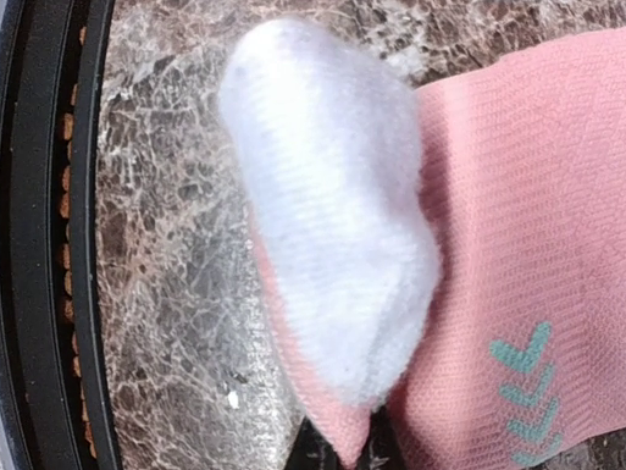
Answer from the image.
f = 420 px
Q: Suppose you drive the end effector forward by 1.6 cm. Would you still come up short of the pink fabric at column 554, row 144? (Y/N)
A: Y
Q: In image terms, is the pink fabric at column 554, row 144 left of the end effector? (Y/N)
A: N
